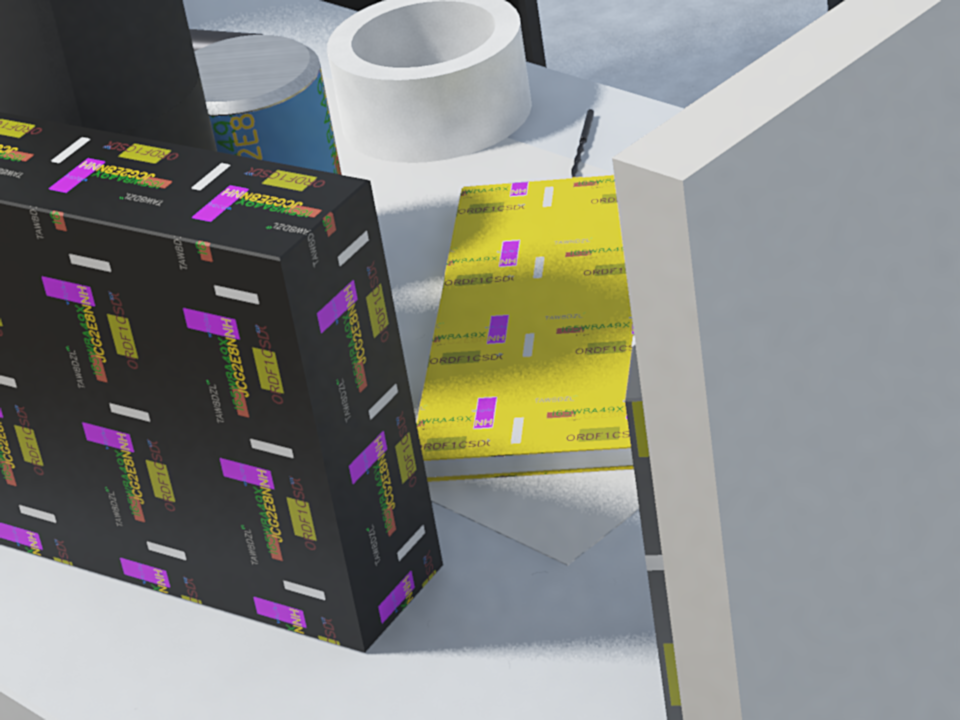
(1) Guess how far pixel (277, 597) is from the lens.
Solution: Roughly 97.3 centimeters.
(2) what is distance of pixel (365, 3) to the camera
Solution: Roughly 245.2 centimeters.
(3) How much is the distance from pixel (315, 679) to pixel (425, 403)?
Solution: Roughly 16.5 centimeters.
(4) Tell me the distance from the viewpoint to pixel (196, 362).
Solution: Roughly 92.0 centimeters.
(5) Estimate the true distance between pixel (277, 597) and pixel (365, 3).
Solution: Roughly 154.4 centimeters.
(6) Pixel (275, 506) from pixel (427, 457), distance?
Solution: Roughly 11.7 centimeters.
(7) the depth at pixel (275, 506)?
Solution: Roughly 94.2 centimeters.
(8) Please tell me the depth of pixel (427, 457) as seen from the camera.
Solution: Roughly 104.4 centimeters.
